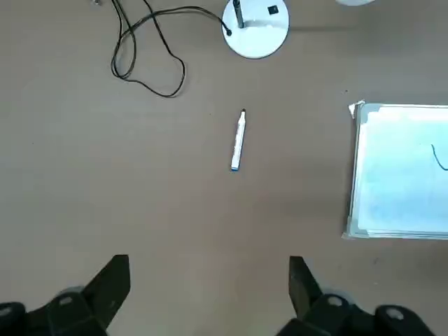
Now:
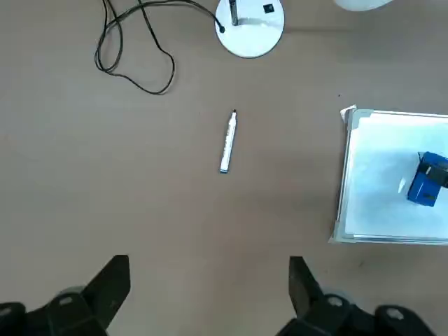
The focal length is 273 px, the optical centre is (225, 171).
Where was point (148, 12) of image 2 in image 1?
[159, 20]
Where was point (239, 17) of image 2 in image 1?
[245, 19]
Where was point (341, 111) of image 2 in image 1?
[350, 107]
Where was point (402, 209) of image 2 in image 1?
[417, 203]
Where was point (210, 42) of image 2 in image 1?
[218, 45]
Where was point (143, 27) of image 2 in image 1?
[155, 35]
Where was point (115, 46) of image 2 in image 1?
[129, 54]
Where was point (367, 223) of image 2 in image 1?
[380, 218]
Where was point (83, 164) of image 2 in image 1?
[102, 166]
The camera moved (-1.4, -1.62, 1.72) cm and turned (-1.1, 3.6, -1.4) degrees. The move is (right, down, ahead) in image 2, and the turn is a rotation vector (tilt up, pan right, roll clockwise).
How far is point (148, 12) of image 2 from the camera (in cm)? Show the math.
Match in image 1: (159, 20)
Lens distortion: small
With the camera's turn undone = (159, 20) rotated by (1.1, -3.6, 1.4) degrees = (144, 9)
Parallax in x = 144 - 148 = -4 px, too small to triangulate
Depth by eye ≈ 54.3 cm
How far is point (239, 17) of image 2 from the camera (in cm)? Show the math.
Match in image 1: (245, 19)
Lens distortion: small
With the camera's turn undone = (245, 19) rotated by (1.1, -3.6, 1.4) degrees = (232, 13)
Parallax in x = 232 - 239 = -7 px, too small to triangulate
Depth by eye ≈ 53.6 cm
